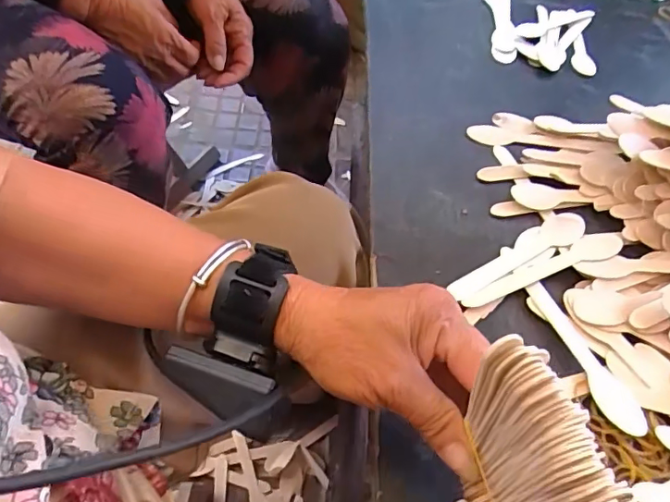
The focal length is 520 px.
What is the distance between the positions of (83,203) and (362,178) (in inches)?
26.32

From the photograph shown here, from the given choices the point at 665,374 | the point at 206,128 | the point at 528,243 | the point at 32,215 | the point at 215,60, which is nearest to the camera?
the point at 32,215

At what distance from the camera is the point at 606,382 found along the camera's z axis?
1.214ft

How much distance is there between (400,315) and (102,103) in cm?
33.6

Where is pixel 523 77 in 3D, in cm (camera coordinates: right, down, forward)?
(22.4, -20.8, 60.9)

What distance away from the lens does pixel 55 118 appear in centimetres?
44.4

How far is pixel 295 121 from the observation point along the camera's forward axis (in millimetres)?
771

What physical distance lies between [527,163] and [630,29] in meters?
0.403

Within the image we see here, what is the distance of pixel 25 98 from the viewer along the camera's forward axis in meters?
0.453

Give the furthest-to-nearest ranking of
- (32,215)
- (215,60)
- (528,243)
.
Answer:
1. (215,60)
2. (528,243)
3. (32,215)

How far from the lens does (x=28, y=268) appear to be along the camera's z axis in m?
0.308

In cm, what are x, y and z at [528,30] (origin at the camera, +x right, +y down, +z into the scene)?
(25.3, -28.8, 66.4)

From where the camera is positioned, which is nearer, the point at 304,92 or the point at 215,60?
the point at 215,60

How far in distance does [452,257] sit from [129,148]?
30.6 centimetres

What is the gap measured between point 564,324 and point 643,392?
6.7cm

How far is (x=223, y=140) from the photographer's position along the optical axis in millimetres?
1143

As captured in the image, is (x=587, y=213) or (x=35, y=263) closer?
(x=35, y=263)

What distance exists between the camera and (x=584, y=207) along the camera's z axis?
473 millimetres

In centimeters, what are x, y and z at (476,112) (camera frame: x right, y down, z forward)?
(15.0, -14.8, 54.7)

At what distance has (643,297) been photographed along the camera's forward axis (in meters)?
0.409

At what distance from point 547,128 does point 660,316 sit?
23.5cm

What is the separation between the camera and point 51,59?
45.2cm

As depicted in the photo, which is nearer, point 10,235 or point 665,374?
point 10,235
